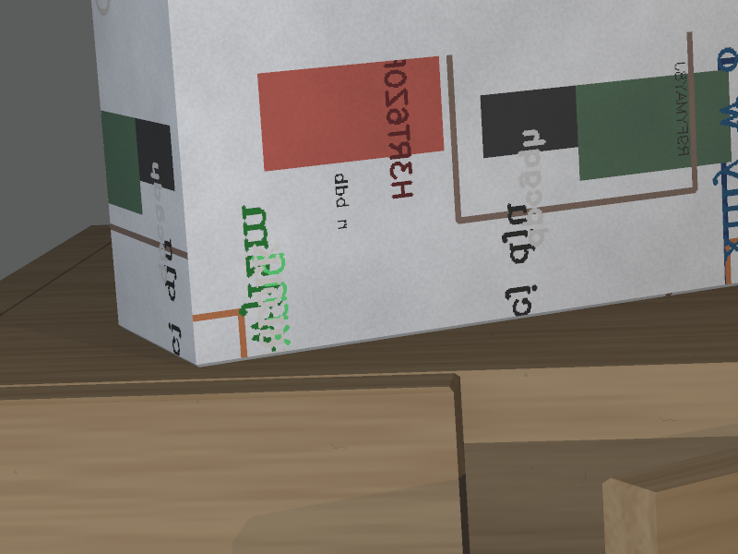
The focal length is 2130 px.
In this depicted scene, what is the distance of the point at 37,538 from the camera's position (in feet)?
1.46

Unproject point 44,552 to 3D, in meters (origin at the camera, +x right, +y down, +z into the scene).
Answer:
(-0.068, 0.058, 0.446)

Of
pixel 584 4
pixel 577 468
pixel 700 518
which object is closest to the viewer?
pixel 700 518

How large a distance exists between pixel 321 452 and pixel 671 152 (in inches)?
4.88

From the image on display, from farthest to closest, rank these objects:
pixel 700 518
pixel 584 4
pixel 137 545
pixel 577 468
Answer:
pixel 577 468, pixel 584 4, pixel 137 545, pixel 700 518

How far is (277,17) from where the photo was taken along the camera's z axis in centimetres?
45.7

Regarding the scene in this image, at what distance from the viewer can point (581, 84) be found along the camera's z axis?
1.607 feet

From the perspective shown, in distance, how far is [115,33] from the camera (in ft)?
1.59

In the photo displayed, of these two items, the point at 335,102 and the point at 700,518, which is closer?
the point at 700,518

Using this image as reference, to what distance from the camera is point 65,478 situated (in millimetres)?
442

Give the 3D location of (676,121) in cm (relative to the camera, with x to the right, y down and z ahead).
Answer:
(7.2, -3.7, 50.1)

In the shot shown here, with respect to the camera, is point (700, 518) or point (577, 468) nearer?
point (700, 518)

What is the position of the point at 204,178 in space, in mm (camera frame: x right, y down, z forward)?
(-35, -21, 456)

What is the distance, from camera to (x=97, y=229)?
0.67m

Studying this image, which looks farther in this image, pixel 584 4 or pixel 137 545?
pixel 584 4

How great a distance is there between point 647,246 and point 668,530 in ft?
0.54

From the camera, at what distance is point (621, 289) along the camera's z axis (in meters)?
0.50

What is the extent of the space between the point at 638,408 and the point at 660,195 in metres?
0.08

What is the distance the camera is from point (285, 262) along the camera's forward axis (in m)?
0.47

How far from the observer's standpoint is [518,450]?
2.212 feet

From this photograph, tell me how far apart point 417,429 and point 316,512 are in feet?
0.09

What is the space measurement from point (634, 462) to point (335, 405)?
25.7 centimetres

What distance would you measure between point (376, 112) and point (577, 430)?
0.08 meters
